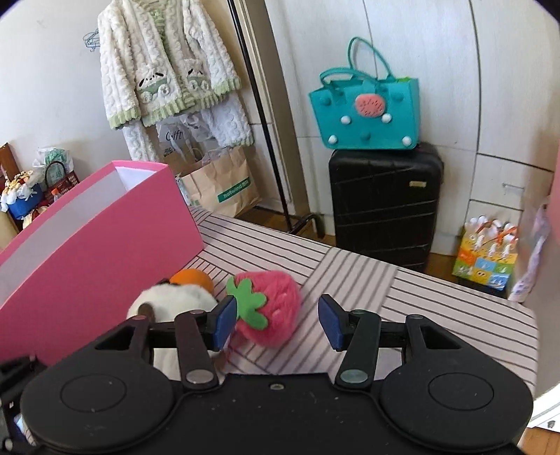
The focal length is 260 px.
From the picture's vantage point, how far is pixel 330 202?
1142 millimetres

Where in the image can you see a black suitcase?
(385, 207)

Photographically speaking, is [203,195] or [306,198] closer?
[203,195]

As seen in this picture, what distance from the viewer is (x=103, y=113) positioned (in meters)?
1.15

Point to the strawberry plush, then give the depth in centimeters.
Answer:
(270,308), 18.1 centimeters

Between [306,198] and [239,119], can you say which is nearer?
[239,119]

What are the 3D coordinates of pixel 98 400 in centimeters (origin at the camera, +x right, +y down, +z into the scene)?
(-3.9, 3.4, 3.9)

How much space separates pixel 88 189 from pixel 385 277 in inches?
16.72

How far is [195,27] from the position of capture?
30.13 inches

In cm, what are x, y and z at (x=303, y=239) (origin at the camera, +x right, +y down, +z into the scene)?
(3.0, -0.5, 28.2)

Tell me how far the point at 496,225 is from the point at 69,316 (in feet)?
3.85

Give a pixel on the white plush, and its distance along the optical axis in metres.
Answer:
(172,302), 0.154 metres

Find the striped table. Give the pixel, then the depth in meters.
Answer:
[403, 294], 0.201 meters

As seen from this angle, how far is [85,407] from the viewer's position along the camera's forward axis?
3.6 centimetres

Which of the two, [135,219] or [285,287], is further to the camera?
[135,219]

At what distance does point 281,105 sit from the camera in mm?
1123

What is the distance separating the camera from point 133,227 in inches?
8.82

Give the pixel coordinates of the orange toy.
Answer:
[193, 279]

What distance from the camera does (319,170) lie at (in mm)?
1061

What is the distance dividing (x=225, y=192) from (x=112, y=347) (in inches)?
45.10

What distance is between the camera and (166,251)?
0.862 feet

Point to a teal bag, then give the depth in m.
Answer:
(366, 109), 0.613 m

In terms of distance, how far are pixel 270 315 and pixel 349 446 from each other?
0.14m
